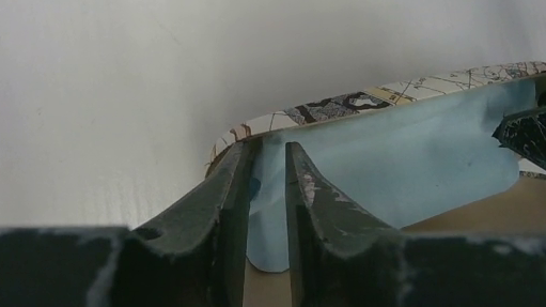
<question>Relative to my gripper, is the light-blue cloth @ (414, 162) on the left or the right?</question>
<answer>right</answer>
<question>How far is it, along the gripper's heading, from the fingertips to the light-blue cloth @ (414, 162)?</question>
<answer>0.6in</answer>
